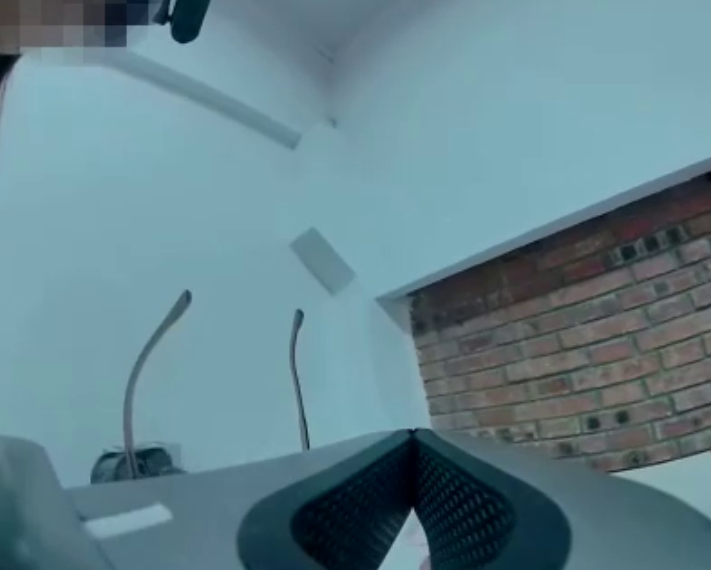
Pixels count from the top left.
I'd like the distance from the camera to the surface at (599, 256). Report lengths in centimeters.
53.7
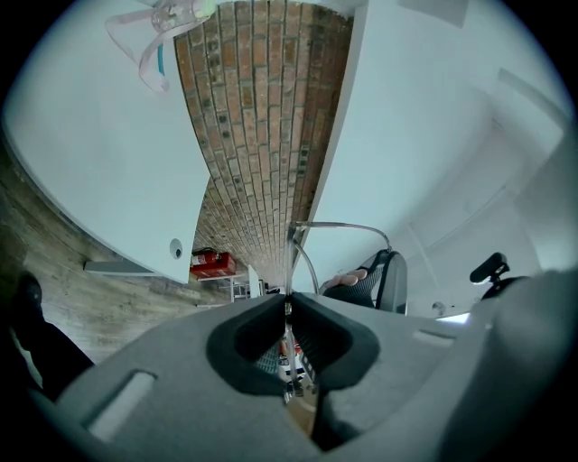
I'd like the distance from the camera to the surface at (219, 165). Report lengths in centimeters.
67.3
